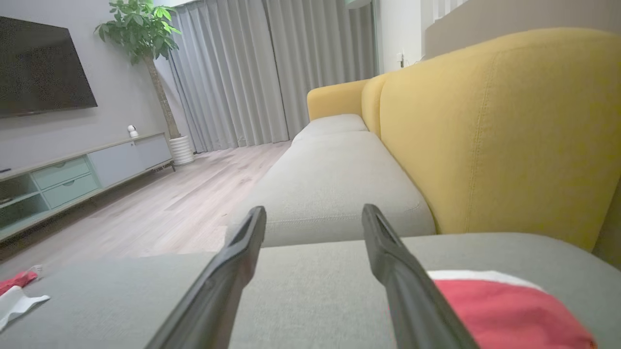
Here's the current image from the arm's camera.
Operator: Between the spot at pixel column 210, row 198 and the potted plant seen at column 141, row 33, which is further from where the shot was taken?
Robot: the potted plant seen at column 141, row 33
Operator: Range to the low cabinet seen at column 72, row 174? Use m.
Robot: approximately 1.85 m
Operator: please estimate depth for the spot at pixel column 73, row 112
Use m.
Robot: approximately 2.22 m
Operator: Does the camera see the spot at pixel column 211, row 271 at a greater distance than the spot at pixel column 53, row 168? Answer yes or no.
Robot: no
Operator: How far away does the spot at pixel column 64, row 218 sit from the point where this was shot? Use m.
Robot: approximately 1.99 m
Operator: distance camera the spot at pixel column 425, row 71
Use m.
Robot: approximately 0.71 m
Operator: Is the camera more than 0.9 m away from the spot at pixel column 490, row 125? Answer yes or no.
Robot: no
